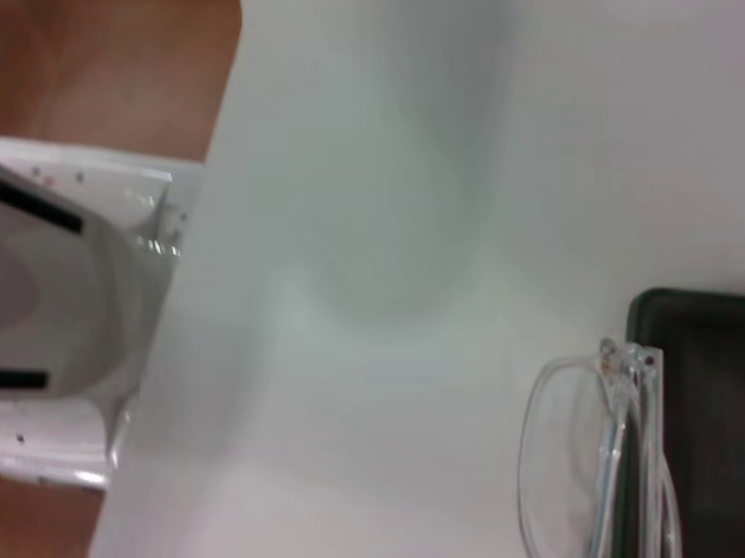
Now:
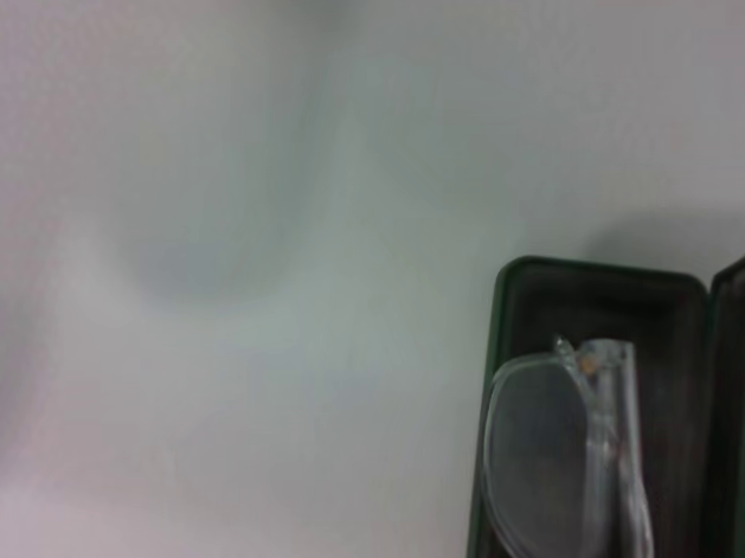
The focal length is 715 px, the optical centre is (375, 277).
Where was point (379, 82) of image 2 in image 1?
[519, 142]
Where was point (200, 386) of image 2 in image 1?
[381, 389]
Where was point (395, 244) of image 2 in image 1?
[536, 272]
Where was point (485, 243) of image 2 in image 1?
[613, 270]
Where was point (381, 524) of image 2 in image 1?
[533, 505]
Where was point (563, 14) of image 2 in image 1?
[673, 81]
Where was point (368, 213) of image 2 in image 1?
[513, 248]
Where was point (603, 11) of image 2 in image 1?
[707, 76]
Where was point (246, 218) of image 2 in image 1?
[414, 254]
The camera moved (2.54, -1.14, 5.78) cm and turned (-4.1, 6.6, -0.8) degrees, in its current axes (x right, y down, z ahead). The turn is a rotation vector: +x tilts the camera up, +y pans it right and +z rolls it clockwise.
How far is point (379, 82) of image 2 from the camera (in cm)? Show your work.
Match in image 1: (519, 142)
Lens distortion: small
Without the rotation = (519, 142) rotated by (4.1, -6.6, 0.8) degrees = (439, 92)
Shift in x = 439 - 379 = 60 px
Pixels from centre = 439 - 375 = 64 px
Depth = (focal length * move right - pixels from centre * move ahead) / shift = (715 * 2.54 - 64 * 5.78) / 60 = (1816.1 - 369.92) / 60 = 1446.18 / 60 = 24.1 cm
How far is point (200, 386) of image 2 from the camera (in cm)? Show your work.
Match in image 1: (381, 389)
Lens distortion: small
Without the rotation = (381, 389) rotated by (4.1, -6.6, 0.8) degrees = (297, 337)
Shift in x = 297 - 200 = 97 px
Pixels from centre = 297 - 375 = -78 px
Depth = (focal length * move right - pixels from centre * move ahead) / shift = (715 * 2.54 - (-78) * 5.78) / 97 = (1816.1 - (-450.84)) / 97 = 2266.94 / 97 = 23.4 cm
